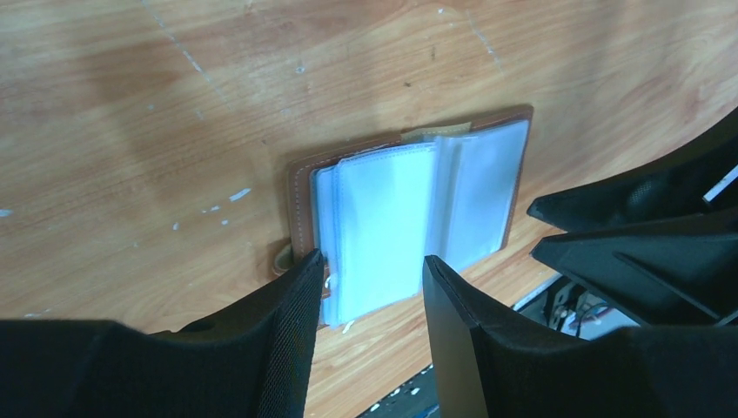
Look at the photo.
The distance from the surface at (273,338) to the surface at (128,253) is 9.5cm.
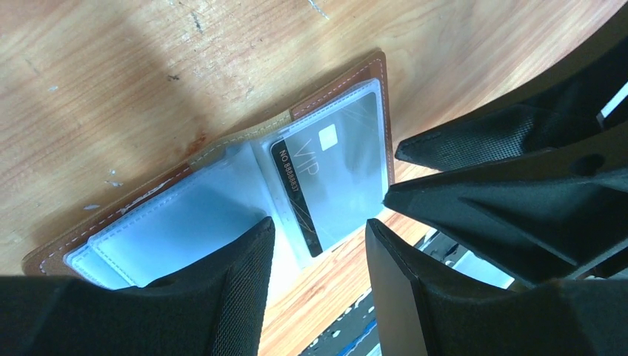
The distance from the surface at (286,259) to the surface at (369,337) is 21.1cm.
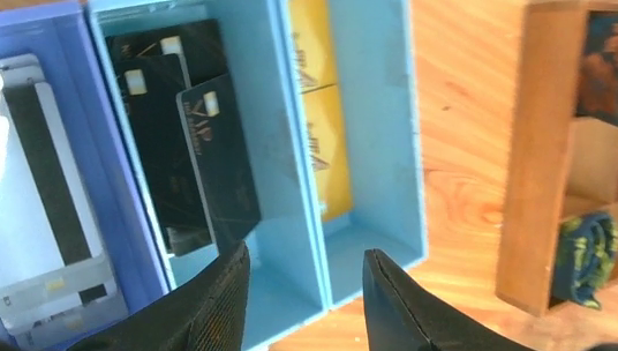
The distance from the surface at (152,199) to the surface at (118,126) is 6.7cm.
